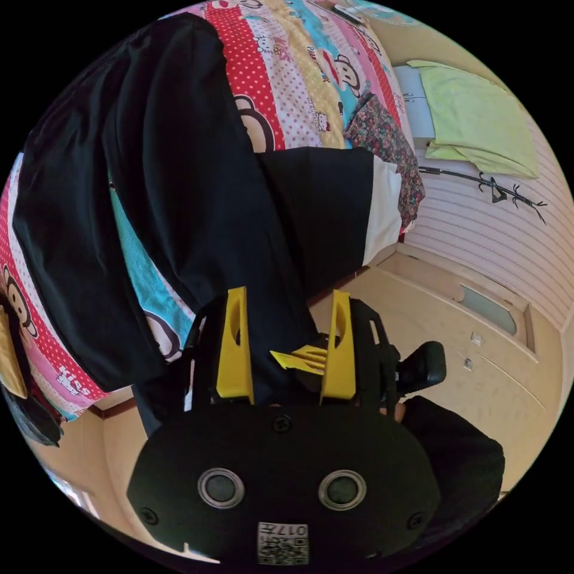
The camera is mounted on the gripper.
sensor-to-point x=249, y=268 distance (millimetres) ... 316
depth to point x=307, y=287 (millimetres) ... 441
range to point x=188, y=190 (millimetres) ... 226
point x=173, y=196 range from camera (millimetres) ... 214
point x=223, y=285 distance from lens (millimetres) ... 312
camera-to-point x=211, y=174 distance (millimetres) ... 237
depth of point x=219, y=167 (millimetres) ... 238
